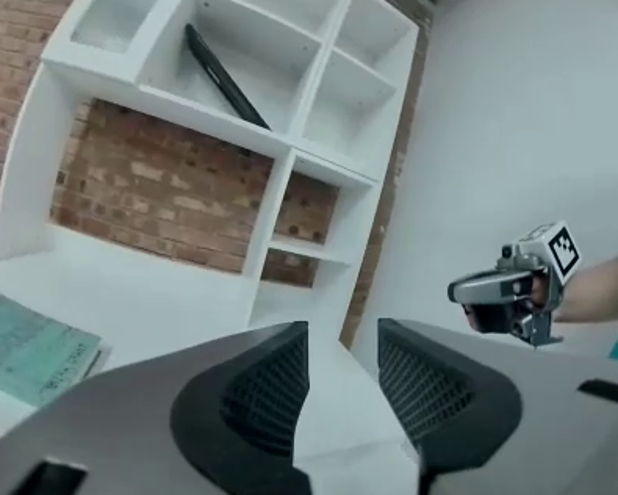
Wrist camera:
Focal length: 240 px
Camera-to-spot at pixel (188,71) range?
Roughly 60.1 cm from the viewpoint.
quick q: the spot at pixel (457,350) under 4 cm from the cam? Return a boolean.
false
Work out which of the spot at pixel (208,318) and the spot at pixel (435,72) is closer to the camera.
Pretty sure it's the spot at pixel (208,318).
Need depth of the spot at pixel (441,68) from the camera.
85.3 cm, roughly.
